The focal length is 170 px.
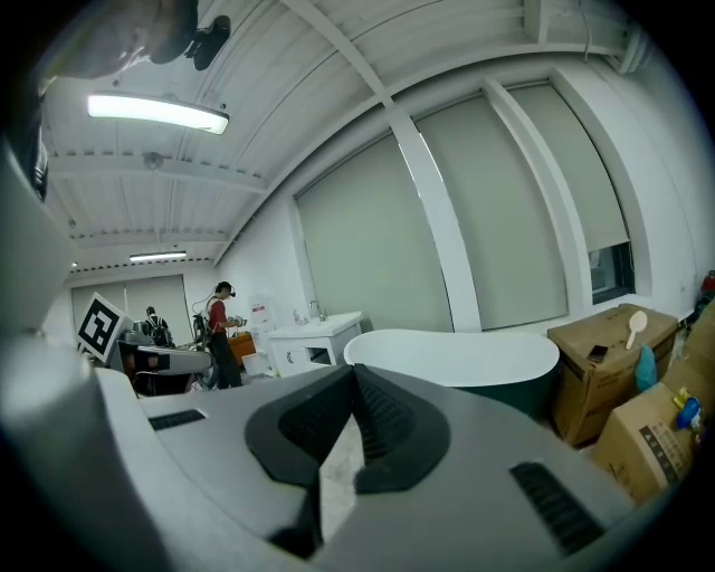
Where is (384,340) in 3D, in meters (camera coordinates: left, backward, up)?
(-0.213, -1.341, -0.477)

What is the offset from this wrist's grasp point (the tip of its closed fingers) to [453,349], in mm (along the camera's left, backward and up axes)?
(-692, -986, -435)

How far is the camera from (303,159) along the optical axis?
1.678 m

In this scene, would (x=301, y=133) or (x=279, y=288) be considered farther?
(x=279, y=288)

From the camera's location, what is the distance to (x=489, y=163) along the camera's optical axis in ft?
3.292

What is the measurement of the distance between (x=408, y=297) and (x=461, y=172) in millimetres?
1197

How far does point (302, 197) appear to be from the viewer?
2118mm

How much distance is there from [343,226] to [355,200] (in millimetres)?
308

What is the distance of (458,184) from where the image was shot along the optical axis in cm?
117.2

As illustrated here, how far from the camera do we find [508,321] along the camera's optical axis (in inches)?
42.50

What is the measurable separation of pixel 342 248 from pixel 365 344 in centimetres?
106.2

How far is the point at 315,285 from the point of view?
211.0 cm

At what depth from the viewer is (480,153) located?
1.023m

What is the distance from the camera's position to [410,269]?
57.94 inches

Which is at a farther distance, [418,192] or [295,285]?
[295,285]

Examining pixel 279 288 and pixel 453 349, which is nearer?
pixel 453 349

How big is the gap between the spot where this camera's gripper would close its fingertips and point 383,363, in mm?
1251

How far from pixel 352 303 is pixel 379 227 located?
2.788 ft

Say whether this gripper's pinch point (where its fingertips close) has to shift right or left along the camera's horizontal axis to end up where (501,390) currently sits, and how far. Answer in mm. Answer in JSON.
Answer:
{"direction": "right", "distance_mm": 603}

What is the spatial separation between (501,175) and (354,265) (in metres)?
1.581

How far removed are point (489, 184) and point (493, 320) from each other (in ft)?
3.603

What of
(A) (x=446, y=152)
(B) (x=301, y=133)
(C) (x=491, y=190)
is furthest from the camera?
(B) (x=301, y=133)

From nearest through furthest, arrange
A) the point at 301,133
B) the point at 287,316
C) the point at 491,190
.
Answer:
the point at 491,190, the point at 301,133, the point at 287,316

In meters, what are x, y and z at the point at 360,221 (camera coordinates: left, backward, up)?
(-0.012, -1.689, 0.630)

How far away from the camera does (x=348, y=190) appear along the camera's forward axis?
1.726 m

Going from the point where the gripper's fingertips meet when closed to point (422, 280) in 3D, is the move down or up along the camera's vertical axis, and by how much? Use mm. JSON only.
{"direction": "up", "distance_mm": 66}

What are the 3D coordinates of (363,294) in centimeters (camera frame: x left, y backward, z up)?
(-4.7, -175.1, -12.5)
